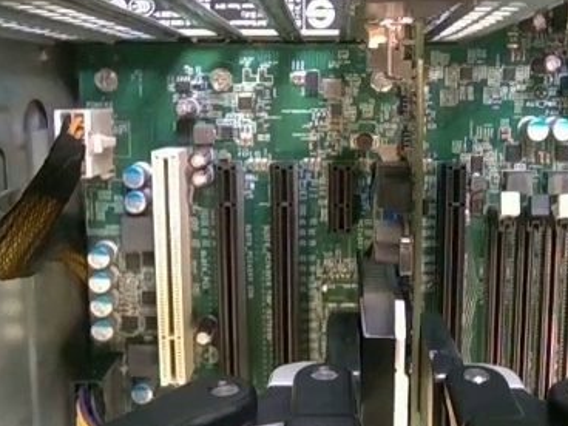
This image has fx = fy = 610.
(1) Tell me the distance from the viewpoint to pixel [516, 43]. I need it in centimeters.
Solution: Roughly 21.0cm from the viewpoint.
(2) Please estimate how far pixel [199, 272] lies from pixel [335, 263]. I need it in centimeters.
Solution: It comes to 5.1cm.
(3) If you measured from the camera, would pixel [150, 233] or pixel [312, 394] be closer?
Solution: Pixel [312, 394], it seems.
